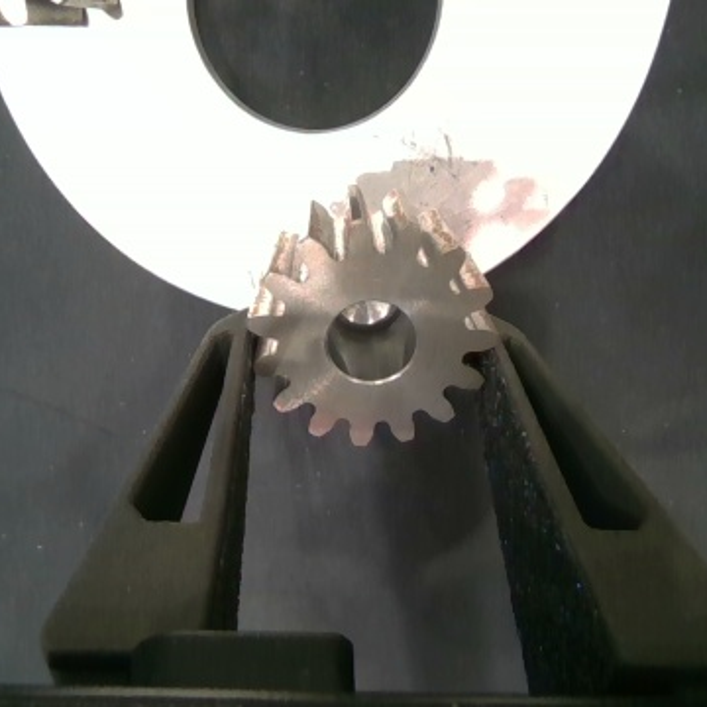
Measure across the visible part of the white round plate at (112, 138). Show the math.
Real size ≈ 12.4 cm
Edges: (34, 154), (605, 154)
Size in the image = 605 − 34 = 571 px
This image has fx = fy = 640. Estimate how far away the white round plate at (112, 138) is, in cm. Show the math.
Depth = focal length × real size / size in the image = 640 × 12.4 / 571 = 13.9 cm
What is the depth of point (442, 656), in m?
0.217
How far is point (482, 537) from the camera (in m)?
0.194
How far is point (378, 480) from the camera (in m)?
0.186
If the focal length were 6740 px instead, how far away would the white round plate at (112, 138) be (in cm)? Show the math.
Depth = focal length × real size / size in the image = 6740 × 12.4 / 571 = 146.4 cm
